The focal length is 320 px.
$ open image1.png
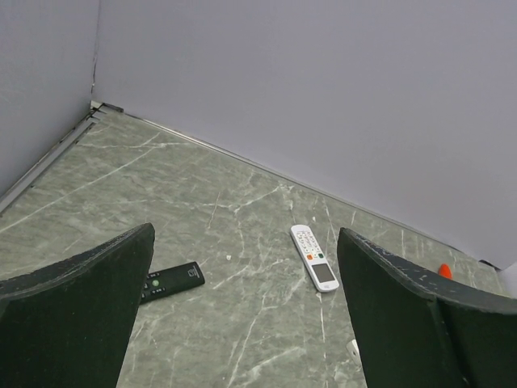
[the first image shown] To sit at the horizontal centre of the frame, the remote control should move right.
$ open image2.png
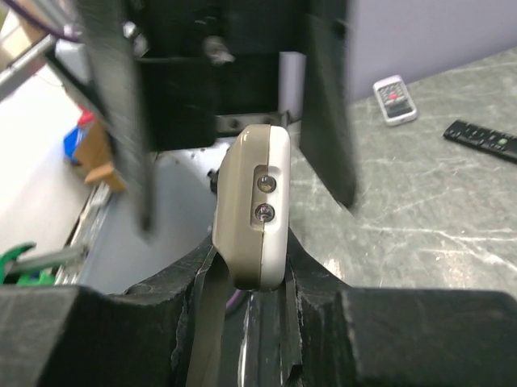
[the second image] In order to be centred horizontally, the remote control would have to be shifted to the left.
